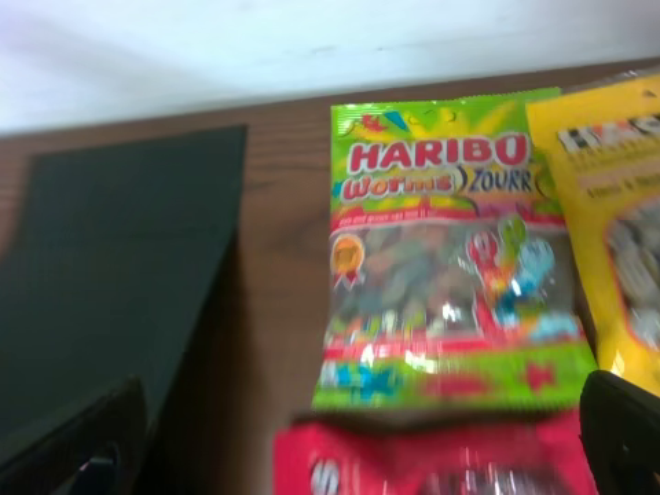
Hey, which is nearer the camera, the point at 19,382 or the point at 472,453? The point at 19,382 and the point at 472,453 differ in depth, and the closer of them is the point at 472,453.
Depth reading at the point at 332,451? The distance between the lens and the point at 332,451 is 22.5 cm.
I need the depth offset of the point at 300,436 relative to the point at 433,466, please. The depth gap between the point at 433,466 and the farther point at 300,436 is 3.7 cm.
